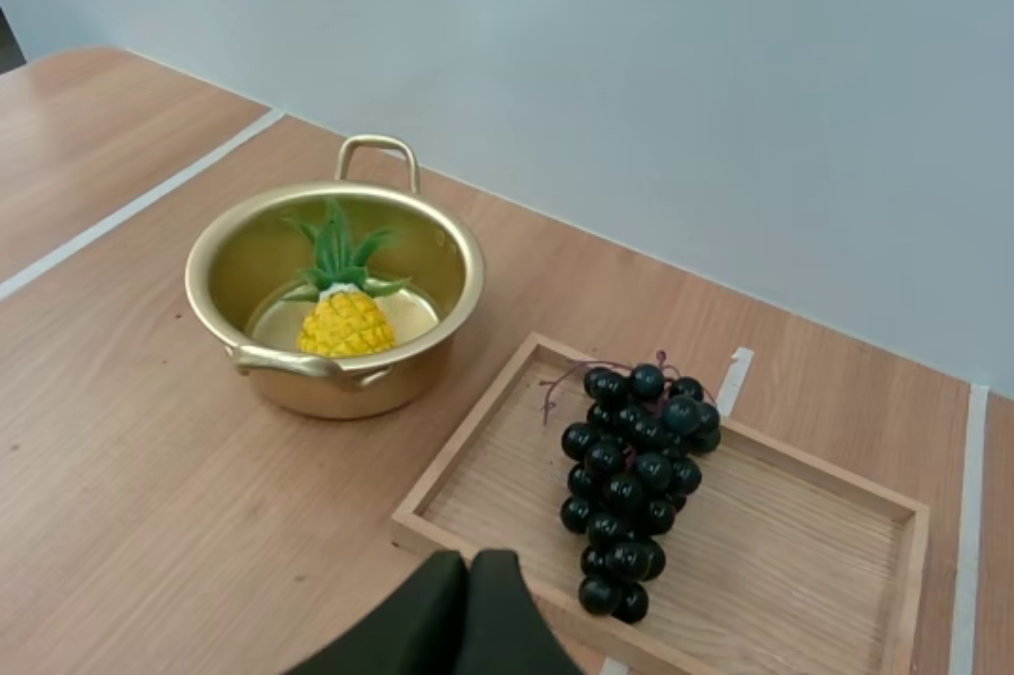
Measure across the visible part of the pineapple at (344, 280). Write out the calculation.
Actual span ≈ 6.4 cm
Edges: (299, 274), (398, 289)
Span in pixels = √((398 - 299)² + (289 - 274)²) = 100 px
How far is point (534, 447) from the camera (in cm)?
43.1
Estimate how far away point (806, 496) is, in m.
0.432
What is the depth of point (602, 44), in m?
0.483
